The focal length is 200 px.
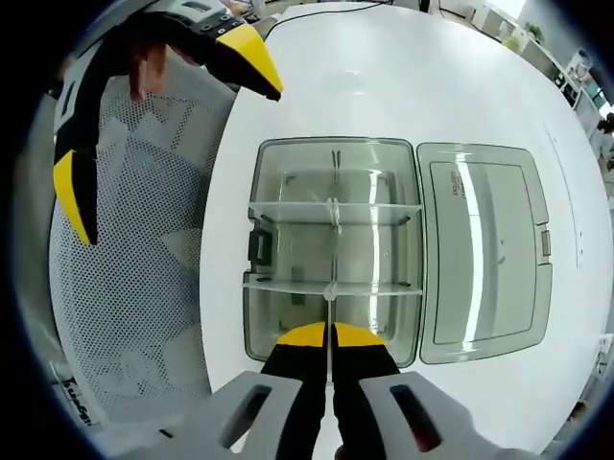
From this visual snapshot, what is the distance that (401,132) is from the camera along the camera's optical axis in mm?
184

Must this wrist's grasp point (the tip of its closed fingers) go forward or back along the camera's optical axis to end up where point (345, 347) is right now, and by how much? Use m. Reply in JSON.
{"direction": "back", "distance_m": 0.051}

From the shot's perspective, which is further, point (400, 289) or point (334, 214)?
point (334, 214)

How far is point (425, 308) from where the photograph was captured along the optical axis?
115 mm

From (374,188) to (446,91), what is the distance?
20.5 cm

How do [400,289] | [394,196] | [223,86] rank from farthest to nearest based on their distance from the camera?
[223,86], [394,196], [400,289]

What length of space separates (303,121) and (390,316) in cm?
21.3

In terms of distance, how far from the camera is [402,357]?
0.109 meters

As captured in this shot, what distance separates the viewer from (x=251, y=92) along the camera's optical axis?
0.711ft

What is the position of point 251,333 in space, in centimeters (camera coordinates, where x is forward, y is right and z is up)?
(11.9, -4.8, -6.9)

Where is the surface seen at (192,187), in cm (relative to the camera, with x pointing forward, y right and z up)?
(20.0, -15.5, 5.4)

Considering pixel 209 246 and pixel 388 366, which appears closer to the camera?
pixel 388 366

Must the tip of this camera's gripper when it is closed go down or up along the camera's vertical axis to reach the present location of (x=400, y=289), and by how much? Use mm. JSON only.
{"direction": "up", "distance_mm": 19}

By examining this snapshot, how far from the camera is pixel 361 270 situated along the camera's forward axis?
164 millimetres

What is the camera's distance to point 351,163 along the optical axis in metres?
0.168

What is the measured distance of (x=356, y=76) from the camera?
0.206 meters

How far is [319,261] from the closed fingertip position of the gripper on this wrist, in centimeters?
5.4

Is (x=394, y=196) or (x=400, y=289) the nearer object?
(x=400, y=289)

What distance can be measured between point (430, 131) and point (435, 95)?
0.077m

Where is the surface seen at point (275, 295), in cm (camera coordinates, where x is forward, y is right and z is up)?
(16.6, -4.1, -5.4)

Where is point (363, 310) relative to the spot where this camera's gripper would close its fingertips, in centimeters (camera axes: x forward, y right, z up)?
(3.1, 2.2, -1.0)

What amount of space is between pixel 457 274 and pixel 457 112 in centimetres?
21.3

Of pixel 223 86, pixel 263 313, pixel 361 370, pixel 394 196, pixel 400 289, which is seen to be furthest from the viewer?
pixel 223 86

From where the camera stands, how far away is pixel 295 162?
168 mm

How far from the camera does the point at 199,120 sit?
0.189 meters

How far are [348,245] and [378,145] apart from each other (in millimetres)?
85

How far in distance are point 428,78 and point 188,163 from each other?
0.343 meters
